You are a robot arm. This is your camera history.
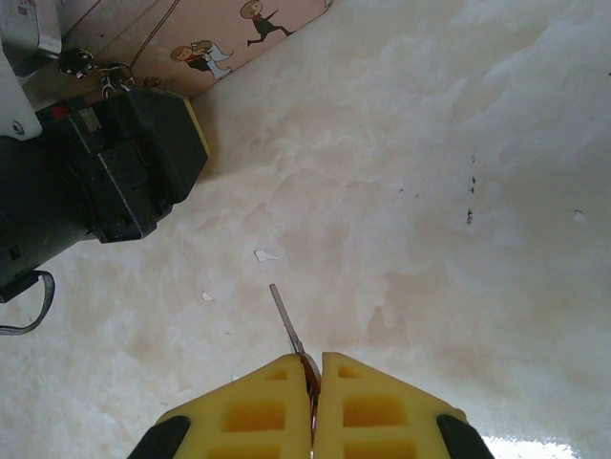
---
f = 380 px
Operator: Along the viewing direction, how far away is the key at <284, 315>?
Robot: 21.1cm
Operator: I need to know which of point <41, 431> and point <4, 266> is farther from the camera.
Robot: point <41, 431>
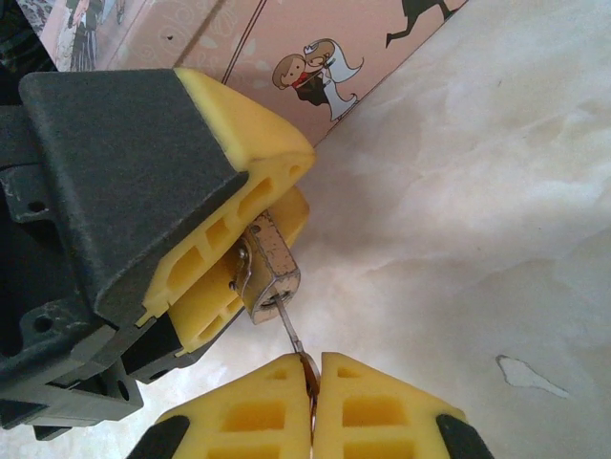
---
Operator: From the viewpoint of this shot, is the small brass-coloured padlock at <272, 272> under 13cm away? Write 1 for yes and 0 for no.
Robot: 1
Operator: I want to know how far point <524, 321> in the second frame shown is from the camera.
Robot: 9.9cm
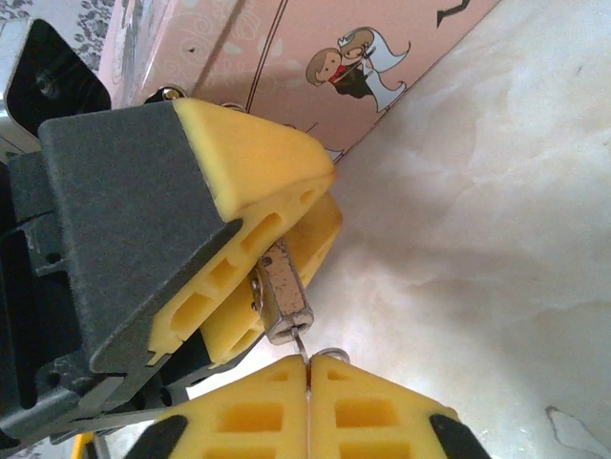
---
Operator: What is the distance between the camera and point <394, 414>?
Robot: 6.8cm
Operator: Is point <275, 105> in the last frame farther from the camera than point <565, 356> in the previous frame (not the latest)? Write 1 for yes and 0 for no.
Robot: 1
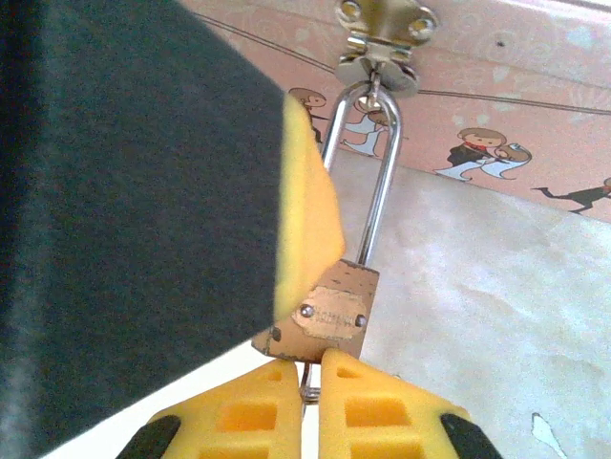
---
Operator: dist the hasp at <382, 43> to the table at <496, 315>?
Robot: 10.6cm
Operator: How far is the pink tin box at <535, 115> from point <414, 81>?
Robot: 3.6cm
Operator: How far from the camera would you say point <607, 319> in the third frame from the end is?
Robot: 8.8cm
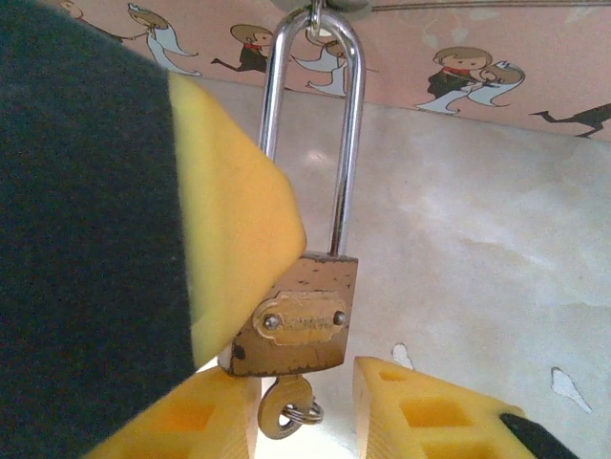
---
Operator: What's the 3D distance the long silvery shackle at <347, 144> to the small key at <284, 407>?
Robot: 6.4cm
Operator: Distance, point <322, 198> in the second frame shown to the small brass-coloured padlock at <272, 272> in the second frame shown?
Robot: 7.5cm
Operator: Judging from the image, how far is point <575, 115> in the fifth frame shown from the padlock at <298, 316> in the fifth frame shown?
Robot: 10.5cm
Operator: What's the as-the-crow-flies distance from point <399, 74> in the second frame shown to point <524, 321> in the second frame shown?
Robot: 10.1cm
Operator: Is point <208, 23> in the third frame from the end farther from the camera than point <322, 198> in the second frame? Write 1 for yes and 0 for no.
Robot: 0
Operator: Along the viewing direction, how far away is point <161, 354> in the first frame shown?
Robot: 26.2cm
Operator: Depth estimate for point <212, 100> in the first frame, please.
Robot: 24.6cm
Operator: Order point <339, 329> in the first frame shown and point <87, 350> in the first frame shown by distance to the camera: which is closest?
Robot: point <339, 329> in the first frame shown
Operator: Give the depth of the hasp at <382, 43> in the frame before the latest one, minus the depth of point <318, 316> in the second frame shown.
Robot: -5.6cm
